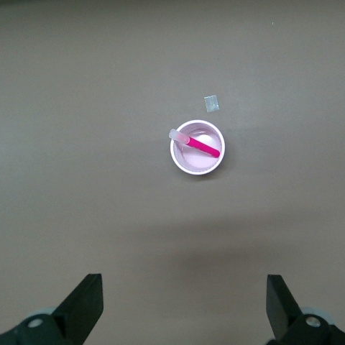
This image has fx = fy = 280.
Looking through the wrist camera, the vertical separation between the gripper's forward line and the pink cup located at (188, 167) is 47 mm up.
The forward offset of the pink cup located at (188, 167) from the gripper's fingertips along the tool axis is 334 mm.
